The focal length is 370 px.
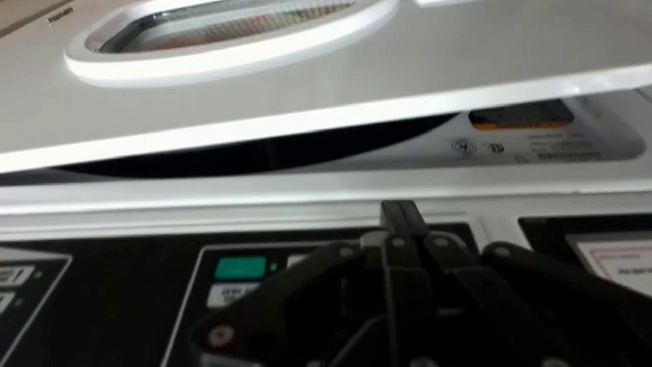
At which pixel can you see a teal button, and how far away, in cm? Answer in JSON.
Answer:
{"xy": [241, 267], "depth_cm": 18.5}

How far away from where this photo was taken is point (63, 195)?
0.756 ft

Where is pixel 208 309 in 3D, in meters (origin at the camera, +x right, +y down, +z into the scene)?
(-0.054, 0.056, 0.168)

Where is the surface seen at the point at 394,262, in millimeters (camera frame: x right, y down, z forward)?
(19, 23, 113)

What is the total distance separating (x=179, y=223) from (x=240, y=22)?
34.7 cm

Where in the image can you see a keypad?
[228, 295]

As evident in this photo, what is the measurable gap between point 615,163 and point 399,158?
0.439ft

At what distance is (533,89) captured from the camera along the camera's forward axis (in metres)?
0.21

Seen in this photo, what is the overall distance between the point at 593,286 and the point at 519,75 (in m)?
0.15

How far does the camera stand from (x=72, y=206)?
0.22 meters

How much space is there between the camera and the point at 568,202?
0.21m

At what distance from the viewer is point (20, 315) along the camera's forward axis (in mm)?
170

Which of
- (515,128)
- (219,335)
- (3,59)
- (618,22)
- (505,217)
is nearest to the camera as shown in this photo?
(219,335)

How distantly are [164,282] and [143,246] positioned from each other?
30 mm

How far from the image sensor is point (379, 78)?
0.789 feet

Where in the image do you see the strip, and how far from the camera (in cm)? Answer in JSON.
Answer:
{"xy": [122, 286], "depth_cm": 18.0}

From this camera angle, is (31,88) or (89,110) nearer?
(89,110)

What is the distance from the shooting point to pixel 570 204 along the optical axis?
21.3 centimetres

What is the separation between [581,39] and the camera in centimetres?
24.0

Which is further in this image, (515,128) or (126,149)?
(515,128)
